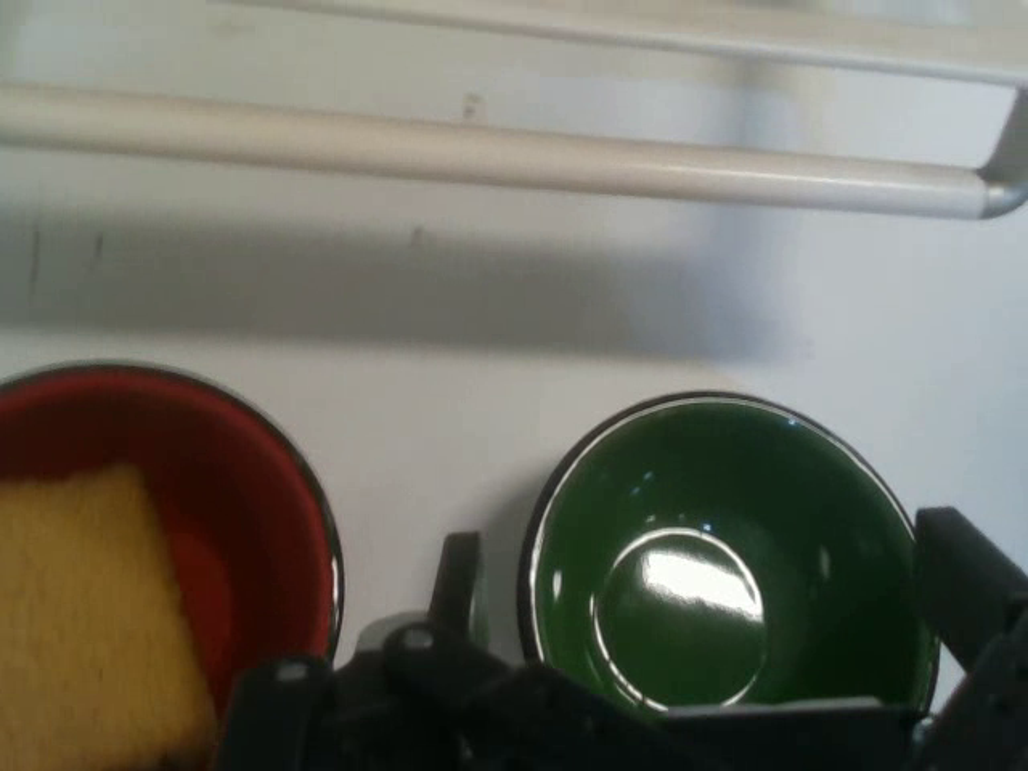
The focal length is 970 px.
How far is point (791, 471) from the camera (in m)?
0.380
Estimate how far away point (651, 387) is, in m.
0.440
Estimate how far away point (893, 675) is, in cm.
35.7
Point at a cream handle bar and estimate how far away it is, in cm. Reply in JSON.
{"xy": [40, 116], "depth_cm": 28.1}
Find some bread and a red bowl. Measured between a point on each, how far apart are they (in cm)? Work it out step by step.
Bread: at (101, 678), depth ≈ 31.8 cm
Red bowl: at (236, 497), depth ≈ 34.7 cm
Offset across the image ≈ 6.6 cm
Depth offset = 34.7 - 31.8 = 2.9 cm
Distance = √(offset across the image² + depth offset²) = √(6.6² + 2.9²) = 7.2 cm
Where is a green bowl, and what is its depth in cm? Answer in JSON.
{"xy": [718, 554], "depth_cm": 40.2}
